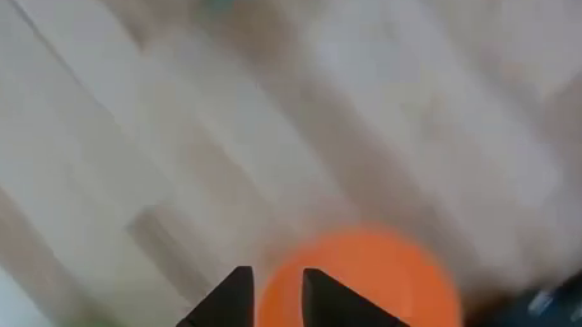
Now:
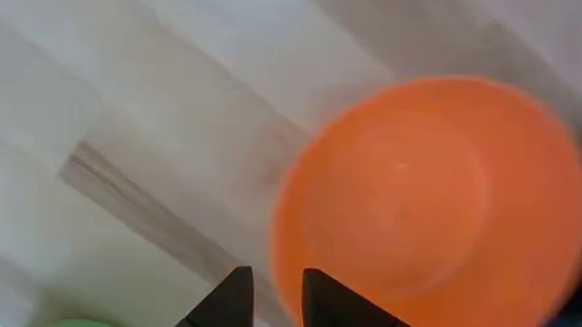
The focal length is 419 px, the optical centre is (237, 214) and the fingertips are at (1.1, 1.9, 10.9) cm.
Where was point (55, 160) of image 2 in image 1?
[125, 218]
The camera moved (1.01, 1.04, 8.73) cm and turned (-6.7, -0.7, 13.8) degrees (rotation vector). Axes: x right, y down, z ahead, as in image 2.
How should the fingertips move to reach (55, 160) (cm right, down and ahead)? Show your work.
In image 1: (125, 218)
Lens distortion: small
Corrected for the turn = (125, 218) rotated by (6.7, 0.7, -13.8) degrees = (129, 195)
Parallax in x = 129 − 55 = 74 px
Pixels from centre = 129 − 237 = -108 px
Depth = (focal length × move right − pixels from centre × move ahead) / parallax = (419 × 1.01 − (-108) × 8.73) / 74 = (423.19 − (-942.84)) / 74 = 1366.03 / 74 = 18.5 cm
Right of the camera = (x − centre x) × depth / focal length = (55 − 237) × 18.5 / 419 = -8.0 cm
Down from the camera = (y − centre y) × depth / focal length = (160 − 214) × 18.5 / 419 = -2.4 cm
From the fingertips = (right, down, depth) − fingertips = (-8.0, -2.4, 18.5) − (1.1, 1.9, 10.9) = (-9.1, -4.3, 7.6) cm
Between the fingers? no
